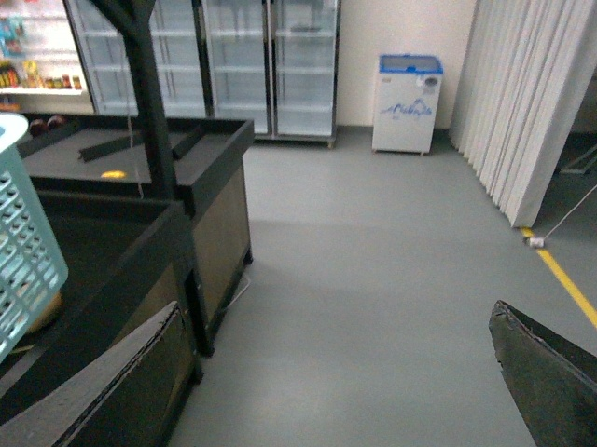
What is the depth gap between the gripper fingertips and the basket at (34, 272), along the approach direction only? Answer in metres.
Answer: 0.237 metres or so.
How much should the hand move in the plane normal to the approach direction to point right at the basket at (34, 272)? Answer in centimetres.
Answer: Move the gripper 28.9 centimetres left and 16.6 centimetres down.
